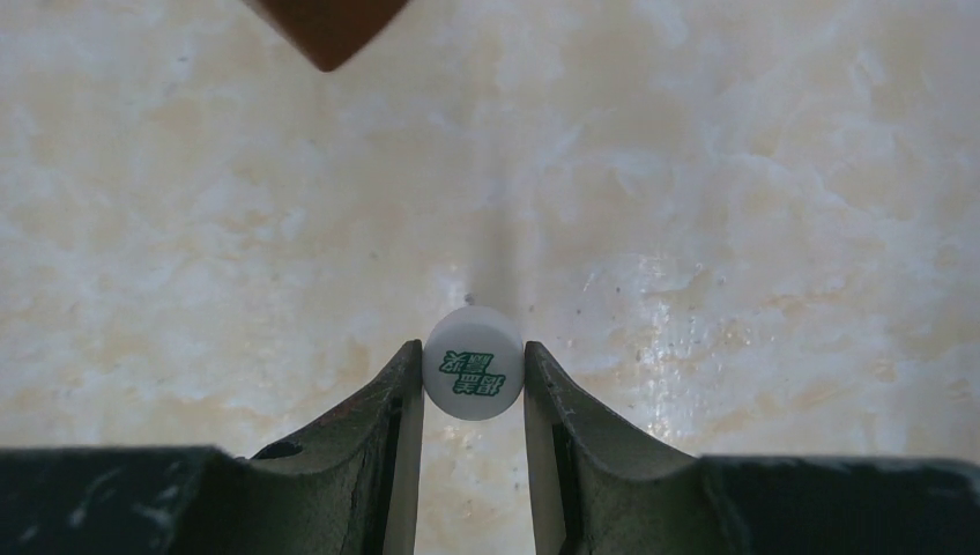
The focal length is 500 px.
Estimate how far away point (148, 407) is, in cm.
22.7
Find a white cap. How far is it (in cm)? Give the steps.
Location: (474, 347)
Endpoints: (472, 306), (472, 420)
Size in pixels = 420 - 306 = 114 px
True size: about 3.1 cm
Distance from the camera = focal length * true size / size in pixels = 500 * 3.1 / 114 = 13.6 cm
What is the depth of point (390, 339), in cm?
21.3
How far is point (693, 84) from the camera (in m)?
0.19
